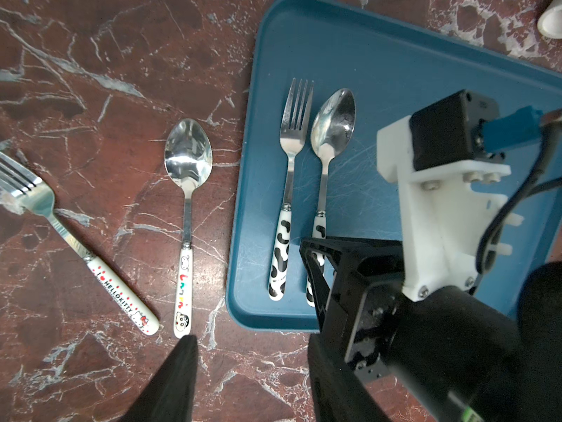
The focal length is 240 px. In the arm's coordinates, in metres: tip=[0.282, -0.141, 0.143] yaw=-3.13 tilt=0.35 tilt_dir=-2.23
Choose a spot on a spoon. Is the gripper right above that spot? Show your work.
Spoon: pixel (188, 153)
Going straight down, the gripper lands at: (220, 239)
Error right in the image: about -0.024 m
Error up in the image: about 0.071 m
Image right, in the arm's axes = (cos(yaw), sin(yaw)) = (cos(-3.13), sin(-3.13)) = (-1.000, -0.012)
Image up, in the arm's axes = (-sin(yaw), cos(yaw)) = (0.012, -1.000)
Move = error right * image right + error up * image up = -0.024 * (-1.000, -0.012) + 0.071 * (0.012, -1.000) = (0.025, -0.071) m
Goal = tip + move = (0.282, -0.141) + (0.025, -0.071) = (0.307, -0.212) m
Distance to move = sqrt(0.025^2 + (-0.071)^2) = 0.075 m
Lined up (within 0.02 m)? 0.075 >= 0.02, so no
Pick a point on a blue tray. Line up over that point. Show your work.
Blue tray: pixel (401, 66)
Going straight down, the gripper lands at: (220, 239)
Error right in the image: about 0.164 m
Error up in the image: about 0.144 m
Image right, in the arm's axes = (cos(yaw), sin(yaw)) = (cos(-3.13), sin(-3.13)) = (-1.000, -0.012)
Image up, in the arm's axes = (-sin(yaw), cos(yaw)) = (0.012, -1.000)
Move = error right * image right + error up * image up = 0.164 * (-1.000, -0.012) + 0.144 * (0.012, -1.000) = (-0.162, -0.146) m
Goal = tip + move = (0.282, -0.141) + (-0.162, -0.146) = (0.120, -0.287) m
Distance to move = sqrt((-0.162)^2 + (-0.146)^2) = 0.218 m
Lined up to begin with (within 0.02 m)? 0.218 >= 0.02, so no
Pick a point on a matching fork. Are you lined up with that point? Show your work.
Matching fork: pixel (26, 186)
Going straight down, the gripper lands at: (220, 239)
Error right in the image: about -0.145 m
Error up in the image: about 0.049 m
Image right, in the arm's axes = (cos(yaw), sin(yaw)) = (cos(-3.13), sin(-3.13)) = (-1.000, -0.012)
Image up, in the arm's axes = (-sin(yaw), cos(yaw)) = (0.012, -1.000)
Move = error right * image right + error up * image up = -0.145 * (-1.000, -0.012) + 0.049 * (0.012, -1.000) = (0.146, -0.047) m
Goal = tip + move = (0.282, -0.141) + (0.146, -0.047) = (0.428, -0.188) m
Distance to move = sqrt(0.146^2 + (-0.047)^2) = 0.153 m
Lined up (within 0.02 m)? 0.153 >= 0.02, so no
